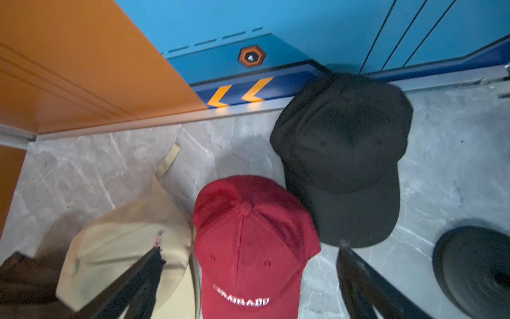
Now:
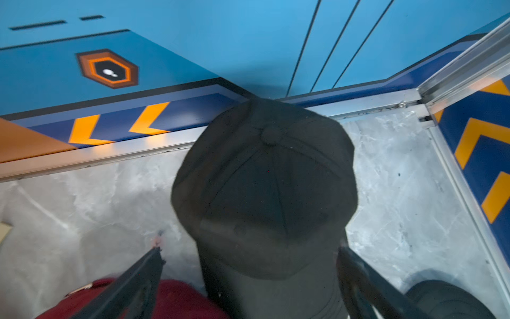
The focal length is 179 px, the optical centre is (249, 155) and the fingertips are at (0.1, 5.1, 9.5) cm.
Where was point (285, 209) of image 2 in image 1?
[353, 135]
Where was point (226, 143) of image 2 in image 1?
[316, 98]
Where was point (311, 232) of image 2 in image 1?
[369, 150]
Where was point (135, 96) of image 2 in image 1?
[256, 73]
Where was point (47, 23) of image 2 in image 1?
[238, 33]
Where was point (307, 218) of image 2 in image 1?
[367, 141]
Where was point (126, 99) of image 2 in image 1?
[251, 74]
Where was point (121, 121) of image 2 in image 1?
[241, 90]
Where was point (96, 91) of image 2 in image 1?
[239, 69]
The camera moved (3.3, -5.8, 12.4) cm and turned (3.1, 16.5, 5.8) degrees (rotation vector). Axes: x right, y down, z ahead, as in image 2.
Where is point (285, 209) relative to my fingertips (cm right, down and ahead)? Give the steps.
Match in image 1: (353, 135)
Lens distortion: small
Corrected for the turn = (353, 135) rotated by (-3.1, -16.5, -5.8) degrees = (290, 140)
Parallax in y = 140 - 209 = -69 px
Pixels from centre = 140 - 155 = -15 px
Depth = (focal length * move down - pixels from centre * move ahead) / parallax = (179 * (-5.8) - (-15) * 12.4) / (-69) = (-1038.2 - (-186)) / (-69) = -852.2 / (-69) = 12.4 cm
Right of the camera ~ 2.5 cm
Down from the camera ~ 3.5 cm
From the fingertips = (right, down, depth) - fingertips = (2.5, 3.5, 12.4) - (0.1, 5.1, 9.5) = (2.4, -1.6, 2.9) cm
If I closed now, would that point be between the fingertips? no
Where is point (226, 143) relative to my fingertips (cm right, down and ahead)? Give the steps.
Match in image 1: (316, 98)
Lens distortion: small, but non-square pixels can throw off triangulation
Estimated depth ~ 15.3 cm
Right of the camera = (x - centre x) * depth / focal length = (226 - 249) * 15.3 / 179 = -2.0 cm
Down from the camera = (y - centre y) * depth / focal length = (143 - 155) * 15.3 / 179 = -1.0 cm
From the fingertips = (right, down, depth) - fingertips = (-2.0, -1.0, 15.3) - (0.1, 5.1, 9.5) = (-2.1, -6.1, 5.8) cm
If I closed now, would that point be between the fingertips? no
